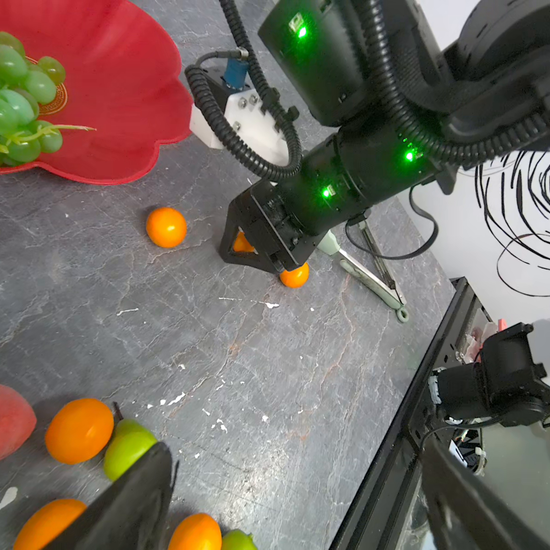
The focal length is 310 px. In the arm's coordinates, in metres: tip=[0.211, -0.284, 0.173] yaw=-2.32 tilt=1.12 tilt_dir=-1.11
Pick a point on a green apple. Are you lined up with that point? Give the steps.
Green apple: at (128, 447)
Spot straight below the gripper: (151, 470)
Gap right in the picture ≈ -0.023 m
Gap up in the picture ≈ 0.010 m
Picture right, in the arm's axes = (cos(yaw), sin(yaw)) = (cos(-2.32), sin(-2.32)) = (-0.681, -0.732)
Picture up, in the arm's axes = (-sin(yaw), cos(yaw)) = (0.732, -0.681)
Move = gap right × picture right + gap up × picture up = -0.023 × (-0.681, -0.732) + 0.010 × (0.732, -0.681) = (0.023, 0.010) m
Target = tip + move = (0.211, -0.284) + (0.023, 0.010) = (0.234, -0.274) m
Length of the move = √(0.023² + 0.010²) = 0.025 m
Lined up (within 0.02 m)? 0.025 ≥ 0.02, so no
